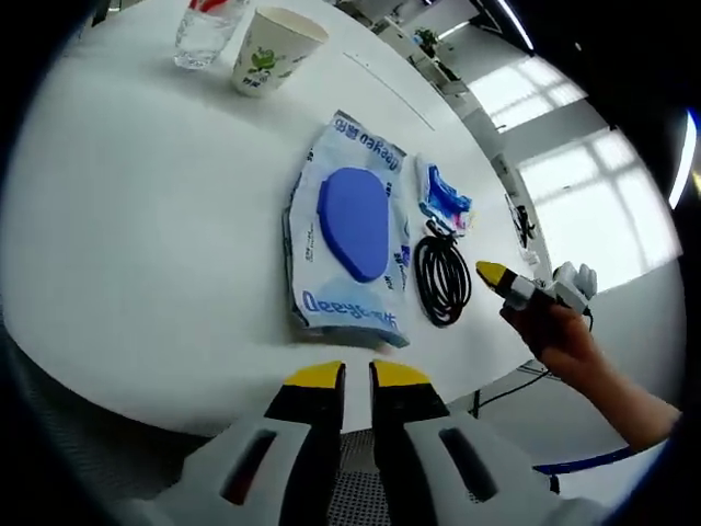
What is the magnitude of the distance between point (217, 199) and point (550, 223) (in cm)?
280.6

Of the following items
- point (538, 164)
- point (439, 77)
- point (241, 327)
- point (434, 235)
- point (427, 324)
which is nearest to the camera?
point (241, 327)

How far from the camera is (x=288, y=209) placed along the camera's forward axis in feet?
0.506

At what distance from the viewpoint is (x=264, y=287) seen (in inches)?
5.37

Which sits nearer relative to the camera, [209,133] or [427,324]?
[209,133]

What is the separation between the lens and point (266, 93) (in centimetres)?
16.3

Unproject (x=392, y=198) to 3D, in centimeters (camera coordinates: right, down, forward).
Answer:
(3.8, -6.8, 24.5)

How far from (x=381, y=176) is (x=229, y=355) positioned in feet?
0.721

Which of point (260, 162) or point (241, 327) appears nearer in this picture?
point (241, 327)

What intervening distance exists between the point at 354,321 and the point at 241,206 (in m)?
0.106

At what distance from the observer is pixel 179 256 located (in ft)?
0.339

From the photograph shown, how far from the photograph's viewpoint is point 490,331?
0.384m

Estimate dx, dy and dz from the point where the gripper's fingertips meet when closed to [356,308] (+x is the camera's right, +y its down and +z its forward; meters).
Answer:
(0.002, -0.018, 0.033)

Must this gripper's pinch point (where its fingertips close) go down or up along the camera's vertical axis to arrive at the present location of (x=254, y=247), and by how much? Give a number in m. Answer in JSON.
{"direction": "up", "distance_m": 0.059}

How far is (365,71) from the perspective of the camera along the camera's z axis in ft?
1.139

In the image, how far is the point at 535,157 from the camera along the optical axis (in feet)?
6.743

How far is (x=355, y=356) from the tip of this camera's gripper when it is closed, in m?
0.049

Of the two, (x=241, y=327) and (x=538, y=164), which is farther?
(x=538, y=164)

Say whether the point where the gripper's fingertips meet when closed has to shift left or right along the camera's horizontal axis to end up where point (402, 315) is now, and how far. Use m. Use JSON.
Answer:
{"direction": "right", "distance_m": 0.044}

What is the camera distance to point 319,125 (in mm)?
211

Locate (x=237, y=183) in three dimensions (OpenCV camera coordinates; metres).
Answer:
(-0.084, -0.054, 0.139)

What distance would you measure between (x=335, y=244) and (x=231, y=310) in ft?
0.286

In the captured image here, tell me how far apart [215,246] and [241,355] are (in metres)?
0.067

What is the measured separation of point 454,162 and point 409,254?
40.8cm

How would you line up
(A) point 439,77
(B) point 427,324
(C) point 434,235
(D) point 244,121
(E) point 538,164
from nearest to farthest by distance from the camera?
(D) point 244,121 < (B) point 427,324 < (C) point 434,235 < (E) point 538,164 < (A) point 439,77

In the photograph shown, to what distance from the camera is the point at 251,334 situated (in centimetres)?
12.2

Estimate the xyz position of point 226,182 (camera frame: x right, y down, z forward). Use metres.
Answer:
(-0.090, -0.054, 0.133)
